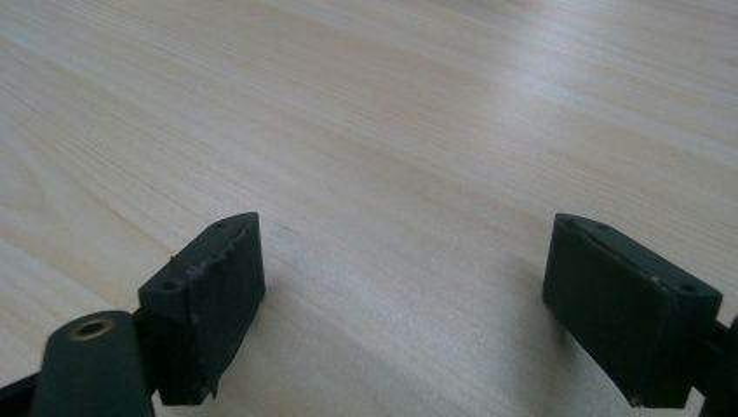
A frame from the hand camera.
the spot at pixel column 308, row 249 observed depth	110 millimeters
distance between the spot at pixel column 248, row 165 and the spot at pixel column 716, row 75	186 millimeters
the spot at pixel column 248, row 165 depth value	127 millimeters
the spot at pixel column 690, row 145 distance from lens	132 millimeters
